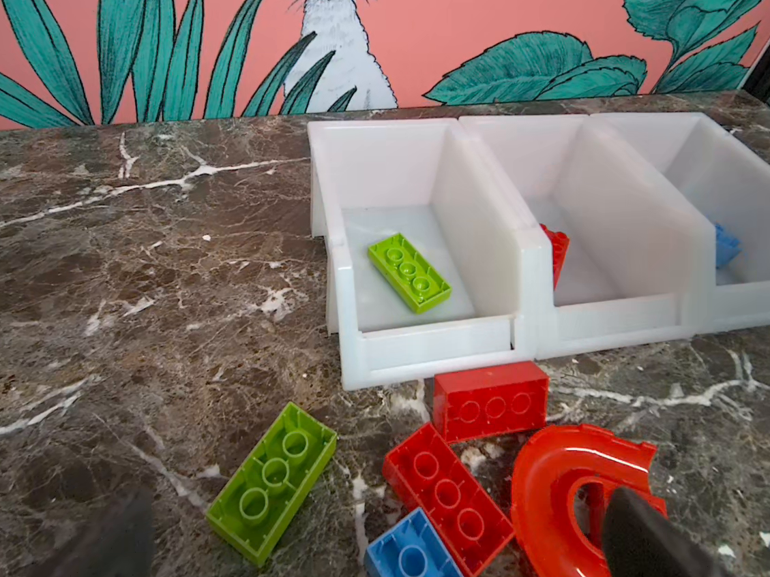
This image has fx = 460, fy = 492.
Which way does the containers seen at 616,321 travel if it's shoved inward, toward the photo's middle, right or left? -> Left.
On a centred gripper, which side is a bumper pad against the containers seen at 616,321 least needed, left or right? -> Left.
